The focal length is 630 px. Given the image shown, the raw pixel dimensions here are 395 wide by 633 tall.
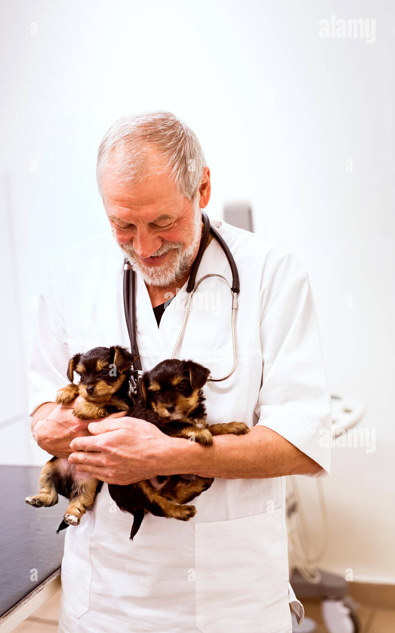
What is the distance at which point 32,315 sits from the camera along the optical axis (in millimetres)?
3193

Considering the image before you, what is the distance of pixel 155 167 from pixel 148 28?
1890mm

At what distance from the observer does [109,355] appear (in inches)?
52.3

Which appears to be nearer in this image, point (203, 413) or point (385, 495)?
point (203, 413)

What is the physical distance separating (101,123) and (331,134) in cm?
106

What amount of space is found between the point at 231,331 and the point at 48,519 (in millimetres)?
826

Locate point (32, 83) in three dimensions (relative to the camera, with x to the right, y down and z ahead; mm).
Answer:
(-795, -1126, 3038)

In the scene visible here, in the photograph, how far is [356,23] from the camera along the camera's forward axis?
8.82 ft

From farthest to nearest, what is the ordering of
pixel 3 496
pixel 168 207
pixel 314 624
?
pixel 314 624 > pixel 3 496 > pixel 168 207

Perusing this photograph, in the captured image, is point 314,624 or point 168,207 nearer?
point 168,207

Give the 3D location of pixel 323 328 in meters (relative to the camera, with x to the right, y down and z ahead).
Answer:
(0.58, 0.06, 2.87)

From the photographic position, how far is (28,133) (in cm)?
309

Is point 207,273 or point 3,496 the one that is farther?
point 3,496

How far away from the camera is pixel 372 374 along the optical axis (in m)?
2.84

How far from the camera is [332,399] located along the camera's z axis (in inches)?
107

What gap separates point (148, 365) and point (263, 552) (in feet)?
1.60

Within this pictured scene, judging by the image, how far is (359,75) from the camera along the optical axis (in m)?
2.73

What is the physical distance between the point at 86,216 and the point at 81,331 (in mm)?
1708

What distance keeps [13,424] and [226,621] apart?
2.13m

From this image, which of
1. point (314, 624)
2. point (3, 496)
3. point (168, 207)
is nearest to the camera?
point (168, 207)

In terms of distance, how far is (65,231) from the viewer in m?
3.11

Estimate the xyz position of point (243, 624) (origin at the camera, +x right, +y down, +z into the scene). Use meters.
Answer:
(0.10, 0.67, 1.35)

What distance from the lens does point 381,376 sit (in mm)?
2837
